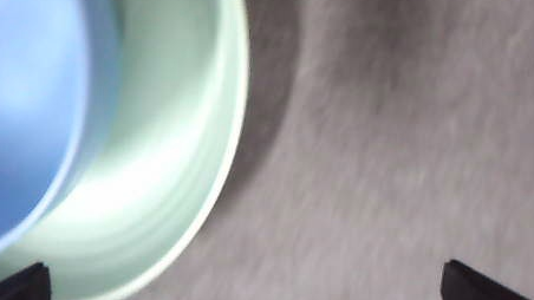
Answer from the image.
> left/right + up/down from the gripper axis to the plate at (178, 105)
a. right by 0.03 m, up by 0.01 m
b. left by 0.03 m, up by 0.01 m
b. left by 0.03 m, up by 0.01 m
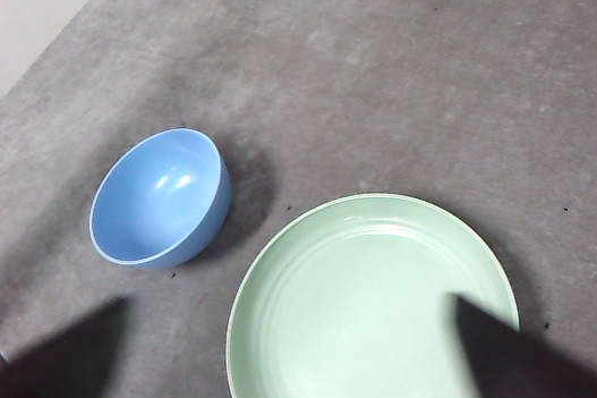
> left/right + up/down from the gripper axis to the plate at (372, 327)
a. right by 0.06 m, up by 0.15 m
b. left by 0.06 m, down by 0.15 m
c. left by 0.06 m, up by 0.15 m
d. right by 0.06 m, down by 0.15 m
d. right by 0.06 m, down by 0.15 m
